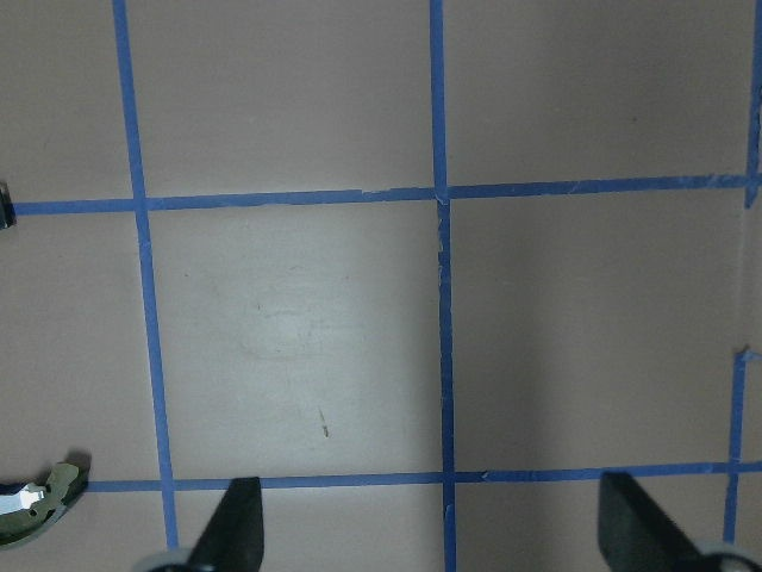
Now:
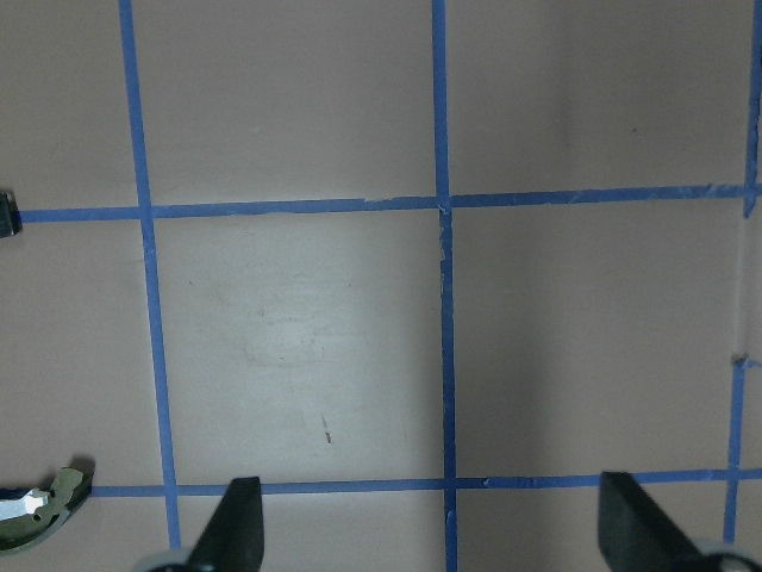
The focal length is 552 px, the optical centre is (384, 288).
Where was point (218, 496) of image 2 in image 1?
[215, 491]
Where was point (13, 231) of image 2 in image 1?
[7, 224]
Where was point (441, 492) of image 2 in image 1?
[439, 486]
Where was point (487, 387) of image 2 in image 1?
[486, 380]
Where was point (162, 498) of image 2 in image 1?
[159, 493]
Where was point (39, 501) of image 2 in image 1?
[35, 496]
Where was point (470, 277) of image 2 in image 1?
[469, 268]
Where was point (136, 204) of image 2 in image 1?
[130, 196]
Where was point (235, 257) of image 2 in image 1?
[231, 250]
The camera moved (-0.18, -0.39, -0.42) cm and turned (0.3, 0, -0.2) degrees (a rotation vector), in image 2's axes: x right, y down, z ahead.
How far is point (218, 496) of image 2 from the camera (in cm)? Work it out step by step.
Same point in image 1: (215, 491)
Lens distortion: small
Without the rotation = (215, 491) rotated by (-0.3, 0, 0.2) degrees = (214, 494)
Shift in x = 214 − 218 = -4 px, too small to triangulate
Depth by eye ≈ 47.9 cm
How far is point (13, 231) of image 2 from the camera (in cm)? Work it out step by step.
Same point in image 1: (7, 224)
Lens distortion: small
Without the rotation = (7, 224) rotated by (-0.3, 0, 0.2) degrees = (7, 226)
Shift in x = 7 − 13 = -6 px, too small to triangulate
Depth by eye ≈ 44.0 cm
